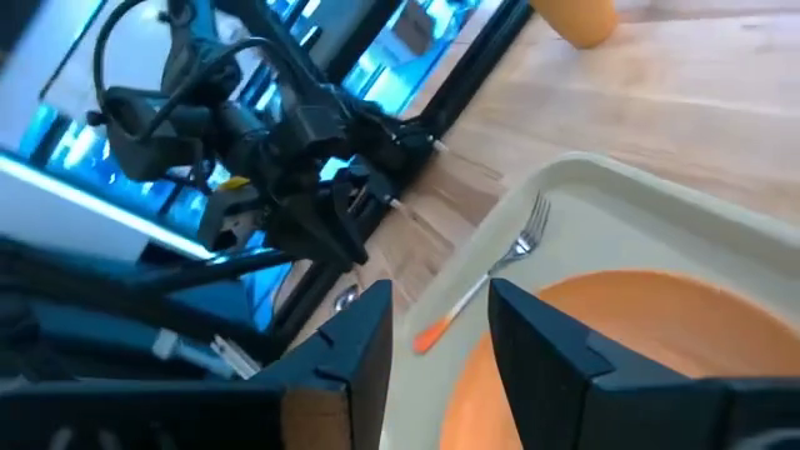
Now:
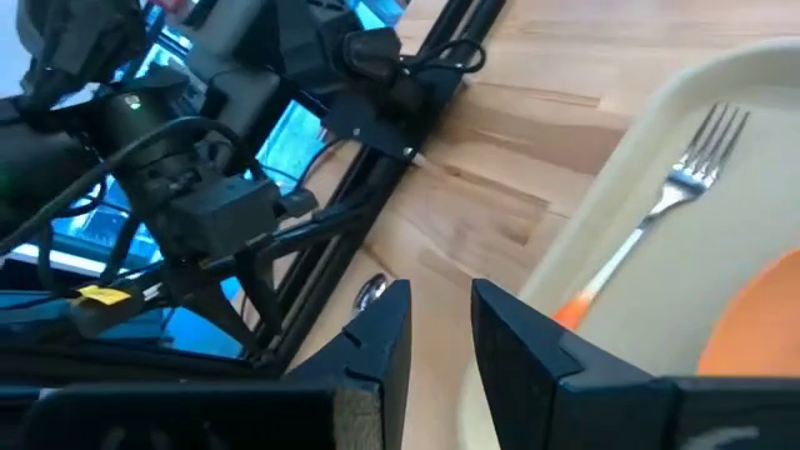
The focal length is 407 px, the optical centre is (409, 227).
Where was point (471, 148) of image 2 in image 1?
[428, 200]
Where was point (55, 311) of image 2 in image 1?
[154, 275]
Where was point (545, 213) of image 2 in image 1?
[451, 254]
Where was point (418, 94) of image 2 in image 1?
[401, 156]
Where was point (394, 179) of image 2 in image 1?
[379, 217]
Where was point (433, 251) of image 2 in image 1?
[387, 273]
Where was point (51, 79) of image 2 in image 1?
moved
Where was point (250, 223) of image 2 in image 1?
moved
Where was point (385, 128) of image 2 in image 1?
[380, 178]
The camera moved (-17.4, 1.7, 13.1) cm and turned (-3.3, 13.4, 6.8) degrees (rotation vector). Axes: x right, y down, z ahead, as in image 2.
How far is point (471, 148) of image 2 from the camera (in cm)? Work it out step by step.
Match in image 1: (428, 200)
Lens distortion: small
With the camera's turn undone = (428, 200) rotated by (3.3, -13.4, -6.8) degrees = (327, 179)
Disparity in x = 327 - 471 = -144 px
Pixels from centre = 327 - 409 = -82 px
Depth = (focal length · move right - pixels from centre · move ahead) / disparity = (407 · (-17.4) - (-82) · 13.1) / (-144) = (-7081.8 - (-1074.2)) / (-144) = -6007.6 / (-144) = 41.7 cm
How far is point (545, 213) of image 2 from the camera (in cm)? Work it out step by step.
Match in image 1: (451, 254)
Lens distortion: small
With the camera's turn undone = (451, 254) rotated by (3.3, -13.4, -6.8) degrees = (357, 231)
Disparity in x = 357 - 545 = -188 px
Pixels from centre = 357 - 409 = -52 px
Depth = (focal length · move right - pixels from centre · move ahead) / disparity = (407 · (-17.4) - (-52) · 13.1) / (-188) = (-7081.8 - (-681.2)) / (-188) = -6400.6 / (-188) = 34.0 cm
